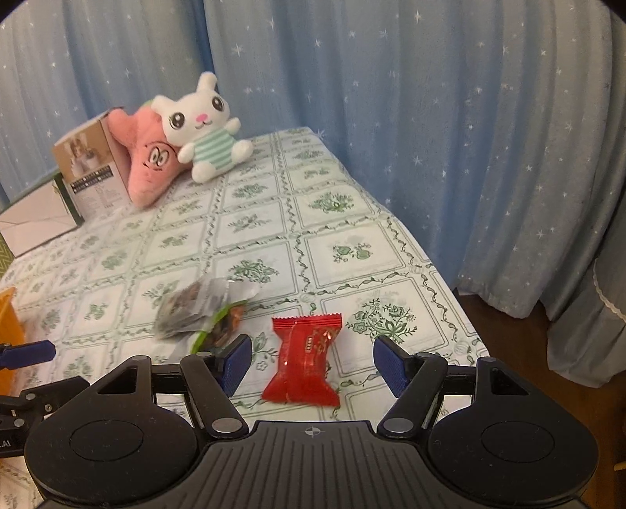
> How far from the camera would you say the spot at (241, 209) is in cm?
37.3
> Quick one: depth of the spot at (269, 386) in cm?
18.2
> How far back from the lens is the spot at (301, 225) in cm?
32.8
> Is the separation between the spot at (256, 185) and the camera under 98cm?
yes
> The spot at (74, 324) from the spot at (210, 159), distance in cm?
32.5
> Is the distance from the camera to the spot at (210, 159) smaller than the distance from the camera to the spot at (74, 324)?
no
